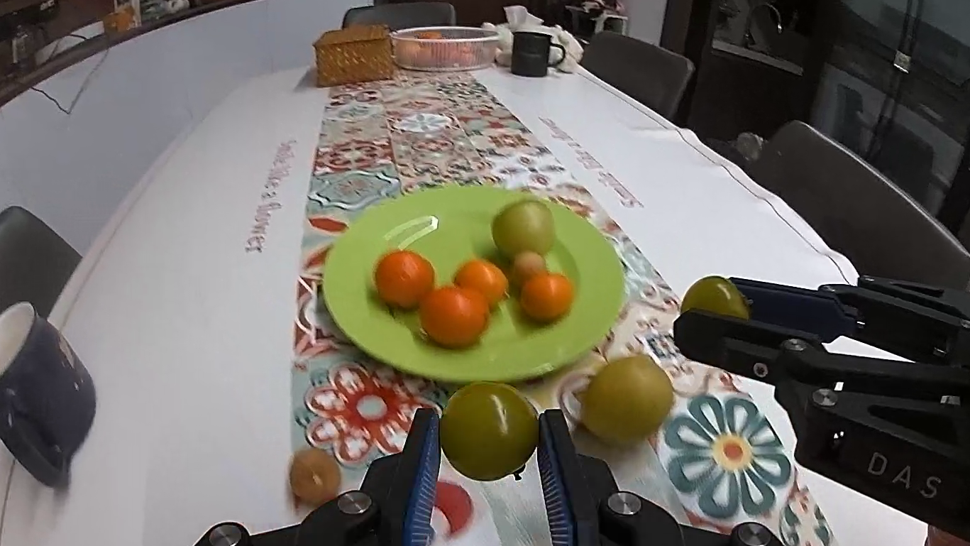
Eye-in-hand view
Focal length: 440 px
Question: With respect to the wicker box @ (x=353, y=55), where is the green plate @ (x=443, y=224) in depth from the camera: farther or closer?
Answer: closer

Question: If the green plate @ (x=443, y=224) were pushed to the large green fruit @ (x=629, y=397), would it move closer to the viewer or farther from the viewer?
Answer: closer

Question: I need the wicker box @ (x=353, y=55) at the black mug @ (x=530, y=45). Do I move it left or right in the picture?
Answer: right

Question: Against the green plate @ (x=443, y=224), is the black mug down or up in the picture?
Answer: up

